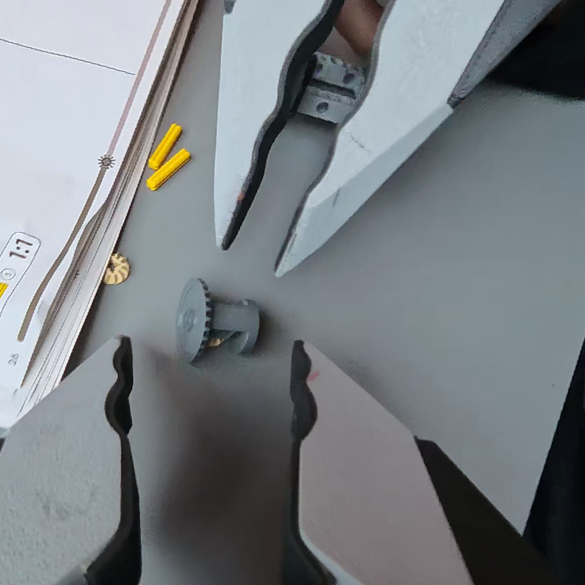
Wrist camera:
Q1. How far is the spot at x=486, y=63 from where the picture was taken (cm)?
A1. 14.1 centimetres

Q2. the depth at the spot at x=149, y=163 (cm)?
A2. 19.2 centimetres

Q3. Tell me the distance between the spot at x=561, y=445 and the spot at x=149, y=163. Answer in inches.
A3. 10.0 inches

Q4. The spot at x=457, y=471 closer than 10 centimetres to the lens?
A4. Yes

